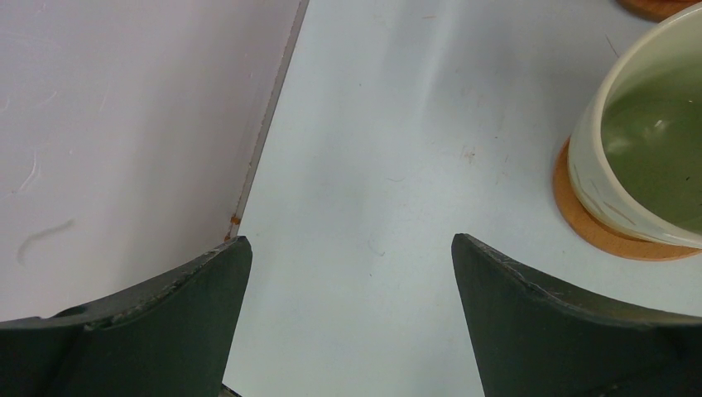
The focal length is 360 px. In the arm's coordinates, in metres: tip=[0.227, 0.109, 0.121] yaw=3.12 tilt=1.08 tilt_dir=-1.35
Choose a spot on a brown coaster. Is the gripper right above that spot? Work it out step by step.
Brown coaster: pixel (615, 243)
Where the gripper would land: (415, 248)
Offset right in the image ≈ 0.115 m
Offset up in the image ≈ 0.001 m
Image right, in the arm's axes = (cos(yaw), sin(yaw)) = (cos(3.12), sin(3.12)) = (-1.000, 0.022)
Image up, in the arm's axes = (-sin(yaw), cos(yaw)) = (-0.022, -1.000)
Move = offset right * image right + offset up * image up = 0.115 * (-1.000, 0.022) + 0.001 * (-0.022, -1.000) = (-0.115, 0.002) m
Goal = tip + move = (0.227, 0.109) + (-0.115, 0.002) = (0.112, 0.111) m
Distance to move = sqrt((-0.115)^2 + 0.002^2) = 0.115 m
Lined up (within 0.02 m)? 0.115 >= 0.02, so no
